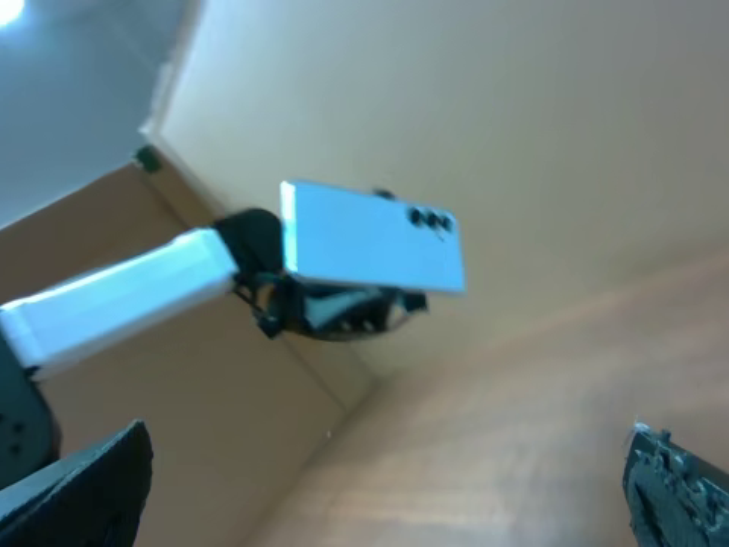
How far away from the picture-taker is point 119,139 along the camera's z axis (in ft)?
5.089

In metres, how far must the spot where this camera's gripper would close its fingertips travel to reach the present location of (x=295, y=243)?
0.234

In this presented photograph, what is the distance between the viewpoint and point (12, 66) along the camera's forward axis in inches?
58.14

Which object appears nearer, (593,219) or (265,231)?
(265,231)

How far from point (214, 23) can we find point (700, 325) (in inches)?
33.35

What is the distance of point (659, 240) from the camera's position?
0.596 meters

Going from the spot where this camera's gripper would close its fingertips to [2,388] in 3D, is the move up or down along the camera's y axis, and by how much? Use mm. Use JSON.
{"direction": "down", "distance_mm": 44}

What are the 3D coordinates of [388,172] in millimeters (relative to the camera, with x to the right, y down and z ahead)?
(40, -165, 807)

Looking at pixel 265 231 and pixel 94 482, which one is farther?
pixel 265 231

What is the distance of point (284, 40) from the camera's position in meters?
0.775

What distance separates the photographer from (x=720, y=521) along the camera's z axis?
2.62 inches

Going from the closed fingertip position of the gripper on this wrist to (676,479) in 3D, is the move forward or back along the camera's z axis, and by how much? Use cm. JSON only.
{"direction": "back", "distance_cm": 1.9}

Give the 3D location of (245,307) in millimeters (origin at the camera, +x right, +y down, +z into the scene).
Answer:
(-265, 77, 1120)

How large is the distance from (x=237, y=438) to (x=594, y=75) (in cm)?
88.7

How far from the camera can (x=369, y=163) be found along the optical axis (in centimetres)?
81.9

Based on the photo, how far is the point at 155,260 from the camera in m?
0.435

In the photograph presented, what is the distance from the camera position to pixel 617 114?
545 mm

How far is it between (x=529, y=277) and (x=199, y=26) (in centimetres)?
71.2

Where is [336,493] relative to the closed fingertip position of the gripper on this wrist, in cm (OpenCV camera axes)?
(-4.9, 31.9, 70.1)

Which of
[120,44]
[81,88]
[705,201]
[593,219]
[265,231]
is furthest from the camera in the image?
[120,44]

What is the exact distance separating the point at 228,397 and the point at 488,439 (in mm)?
614

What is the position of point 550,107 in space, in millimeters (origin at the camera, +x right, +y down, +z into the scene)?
(227, -202, 585)

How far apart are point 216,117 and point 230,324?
432mm

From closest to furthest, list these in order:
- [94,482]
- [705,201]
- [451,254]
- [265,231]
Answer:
[94,482], [451,254], [265,231], [705,201]

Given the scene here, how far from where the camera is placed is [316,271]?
1.048ft

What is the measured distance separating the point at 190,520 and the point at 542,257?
774 millimetres

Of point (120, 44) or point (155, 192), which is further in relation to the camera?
point (120, 44)
